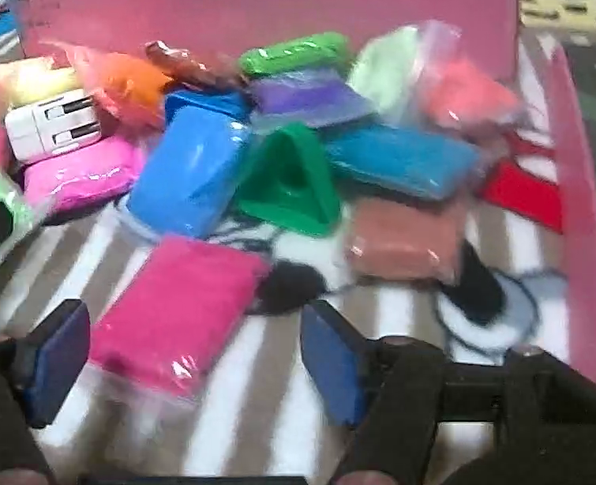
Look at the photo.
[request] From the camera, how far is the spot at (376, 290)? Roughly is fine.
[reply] Maybe 19cm.
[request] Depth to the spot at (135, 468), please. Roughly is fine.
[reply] The camera is 15cm from the spot at (135, 468).
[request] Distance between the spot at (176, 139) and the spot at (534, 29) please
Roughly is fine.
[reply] Estimated: 25cm.
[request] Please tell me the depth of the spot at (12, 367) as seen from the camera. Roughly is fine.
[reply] That's 9cm.
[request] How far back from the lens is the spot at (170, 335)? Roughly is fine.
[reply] Its depth is about 17cm.
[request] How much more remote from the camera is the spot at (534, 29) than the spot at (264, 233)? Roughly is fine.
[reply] Just about 12cm.
